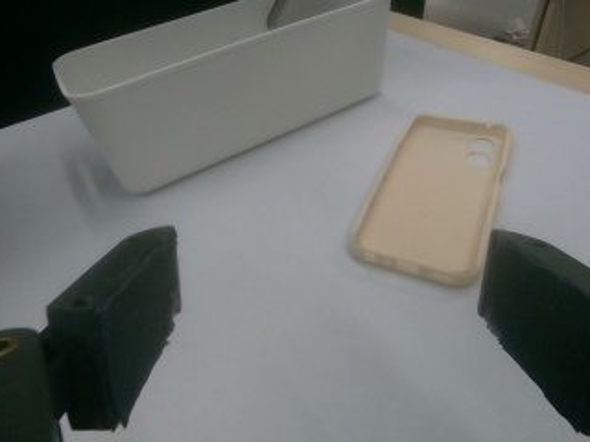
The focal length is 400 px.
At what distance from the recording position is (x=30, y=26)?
625 millimetres

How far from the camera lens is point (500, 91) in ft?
1.255

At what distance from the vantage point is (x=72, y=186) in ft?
1.149

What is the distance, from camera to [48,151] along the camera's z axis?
1.301ft

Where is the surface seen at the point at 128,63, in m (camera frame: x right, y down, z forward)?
(-0.145, -0.137, 0.346)

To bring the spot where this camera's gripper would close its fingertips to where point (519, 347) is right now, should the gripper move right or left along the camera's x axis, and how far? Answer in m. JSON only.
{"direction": "right", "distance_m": 0.039}

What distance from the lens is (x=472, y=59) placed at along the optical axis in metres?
0.433

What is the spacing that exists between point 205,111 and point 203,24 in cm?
11.4

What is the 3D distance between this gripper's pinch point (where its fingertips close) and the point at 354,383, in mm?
120

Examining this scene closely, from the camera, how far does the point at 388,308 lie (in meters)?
0.231

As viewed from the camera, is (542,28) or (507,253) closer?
(507,253)

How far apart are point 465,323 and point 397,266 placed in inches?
2.01

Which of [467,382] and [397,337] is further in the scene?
[397,337]

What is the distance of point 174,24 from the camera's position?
35.4 cm

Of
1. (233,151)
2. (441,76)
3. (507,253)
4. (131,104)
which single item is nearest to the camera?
(507,253)

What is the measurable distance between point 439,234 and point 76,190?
0.978ft

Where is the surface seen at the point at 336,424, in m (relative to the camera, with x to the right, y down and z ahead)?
(0.020, 0.097, 0.190)

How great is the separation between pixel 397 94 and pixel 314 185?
0.510 ft

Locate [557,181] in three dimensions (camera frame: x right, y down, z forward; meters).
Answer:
(0.189, -0.029, 0.288)

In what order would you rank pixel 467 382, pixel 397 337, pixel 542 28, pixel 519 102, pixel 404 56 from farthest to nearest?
pixel 542 28 → pixel 404 56 → pixel 519 102 → pixel 397 337 → pixel 467 382

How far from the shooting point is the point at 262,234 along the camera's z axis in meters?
0.283

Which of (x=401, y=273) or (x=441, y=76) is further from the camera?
(x=441, y=76)

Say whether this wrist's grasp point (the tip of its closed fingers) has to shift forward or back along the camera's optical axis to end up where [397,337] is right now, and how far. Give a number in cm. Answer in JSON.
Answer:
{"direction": "forward", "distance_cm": 10.5}

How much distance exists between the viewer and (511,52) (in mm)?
485

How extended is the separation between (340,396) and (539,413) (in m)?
0.091

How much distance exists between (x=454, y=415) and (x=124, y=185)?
277mm

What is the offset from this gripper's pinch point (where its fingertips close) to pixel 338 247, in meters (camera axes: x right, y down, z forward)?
(0.021, 0.011, 0.154)
